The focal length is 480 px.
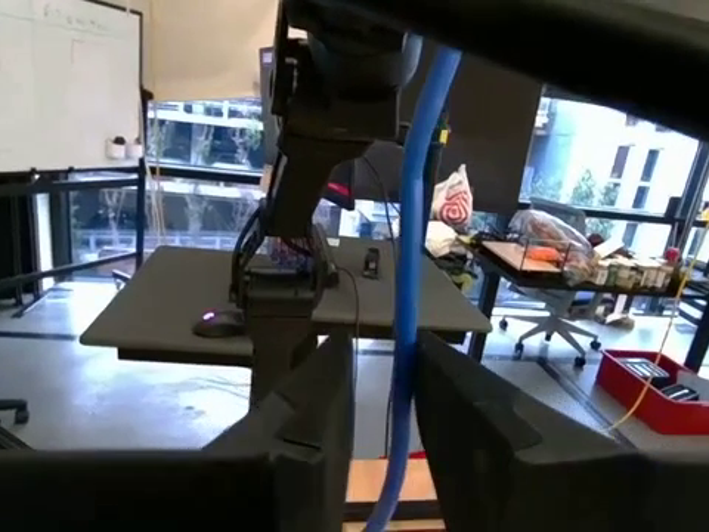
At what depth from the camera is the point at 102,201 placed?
301.9 centimetres

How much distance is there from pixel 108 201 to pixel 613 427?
3.237 meters

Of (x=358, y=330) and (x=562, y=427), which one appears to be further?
(x=358, y=330)

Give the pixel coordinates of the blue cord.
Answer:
[408, 355]

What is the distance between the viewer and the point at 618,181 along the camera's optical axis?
148.12 inches

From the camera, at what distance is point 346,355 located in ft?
0.293

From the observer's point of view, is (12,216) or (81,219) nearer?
(12,216)

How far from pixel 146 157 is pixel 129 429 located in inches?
71.97

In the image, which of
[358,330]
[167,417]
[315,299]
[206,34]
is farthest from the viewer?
[206,34]

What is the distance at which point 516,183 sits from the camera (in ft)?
11.378

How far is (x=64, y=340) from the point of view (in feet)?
8.392

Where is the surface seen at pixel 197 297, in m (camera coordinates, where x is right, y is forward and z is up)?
(-0.359, 1.074, -0.072)

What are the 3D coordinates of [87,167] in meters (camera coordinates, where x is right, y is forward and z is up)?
(-1.527, 2.669, 0.563)

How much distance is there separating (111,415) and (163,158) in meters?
1.752

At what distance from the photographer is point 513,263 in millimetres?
2175

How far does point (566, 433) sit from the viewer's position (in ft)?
0.203

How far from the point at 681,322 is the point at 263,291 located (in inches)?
160.47

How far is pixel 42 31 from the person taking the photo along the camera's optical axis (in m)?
2.283
